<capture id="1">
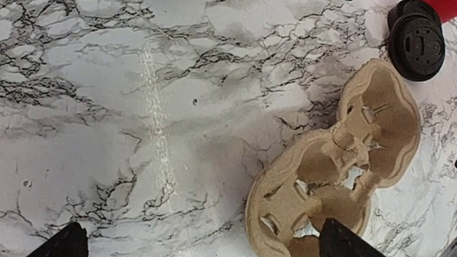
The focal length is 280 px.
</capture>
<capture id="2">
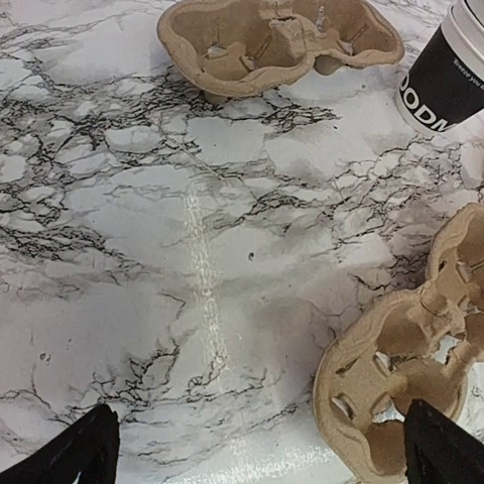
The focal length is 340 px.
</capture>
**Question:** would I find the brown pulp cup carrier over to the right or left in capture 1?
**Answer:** right

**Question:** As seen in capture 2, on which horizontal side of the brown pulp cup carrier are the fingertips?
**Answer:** left

